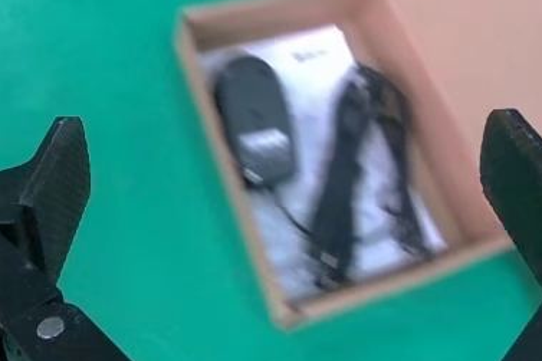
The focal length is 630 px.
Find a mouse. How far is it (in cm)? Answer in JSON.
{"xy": [258, 120], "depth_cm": 49.1}
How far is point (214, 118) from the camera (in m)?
0.489
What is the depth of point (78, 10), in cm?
53.1
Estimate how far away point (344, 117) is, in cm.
52.7
